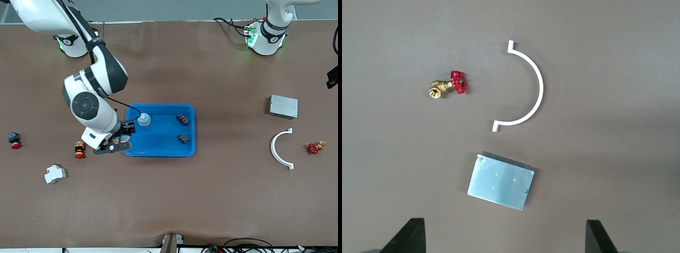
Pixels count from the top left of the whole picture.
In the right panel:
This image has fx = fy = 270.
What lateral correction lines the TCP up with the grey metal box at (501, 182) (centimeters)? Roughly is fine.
It's 4 centimeters left.
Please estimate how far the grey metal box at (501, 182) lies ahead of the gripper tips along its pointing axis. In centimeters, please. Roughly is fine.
Looks like 44 centimeters.
